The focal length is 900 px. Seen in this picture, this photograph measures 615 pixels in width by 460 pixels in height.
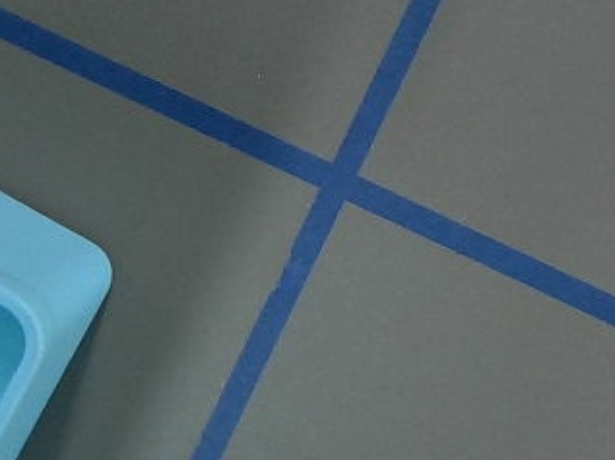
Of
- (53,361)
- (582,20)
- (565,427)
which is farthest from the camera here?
(565,427)

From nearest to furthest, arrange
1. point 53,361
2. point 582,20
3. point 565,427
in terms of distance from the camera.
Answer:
point 53,361, point 582,20, point 565,427

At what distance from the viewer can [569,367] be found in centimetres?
33.2

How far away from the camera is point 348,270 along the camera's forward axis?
33.2 centimetres

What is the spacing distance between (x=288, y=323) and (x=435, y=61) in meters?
0.111

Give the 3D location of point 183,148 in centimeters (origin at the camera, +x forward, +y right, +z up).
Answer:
(33.0, -4.5, 3.0)

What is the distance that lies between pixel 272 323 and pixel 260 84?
88 millimetres

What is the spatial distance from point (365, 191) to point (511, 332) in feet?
0.247

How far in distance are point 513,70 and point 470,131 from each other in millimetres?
27

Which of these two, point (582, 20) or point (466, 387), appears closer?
point (582, 20)

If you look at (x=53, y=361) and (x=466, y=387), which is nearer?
(x=53, y=361)

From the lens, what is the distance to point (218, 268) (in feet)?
1.100

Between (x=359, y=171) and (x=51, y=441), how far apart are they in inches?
6.03

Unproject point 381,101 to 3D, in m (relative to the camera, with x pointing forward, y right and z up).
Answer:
(0.323, 0.027, 0.047)

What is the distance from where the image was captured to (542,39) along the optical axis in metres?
0.316

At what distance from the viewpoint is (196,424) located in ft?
1.127

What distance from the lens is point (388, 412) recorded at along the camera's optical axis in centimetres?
33.8

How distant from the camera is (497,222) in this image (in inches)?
12.85

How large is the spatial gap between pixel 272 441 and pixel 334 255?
0.242ft

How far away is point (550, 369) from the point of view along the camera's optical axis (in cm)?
33.2

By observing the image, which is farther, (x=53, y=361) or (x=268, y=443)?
(x=268, y=443)

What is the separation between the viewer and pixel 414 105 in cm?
32.3

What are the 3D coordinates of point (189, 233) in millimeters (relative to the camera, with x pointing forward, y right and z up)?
(334, -43, -1)
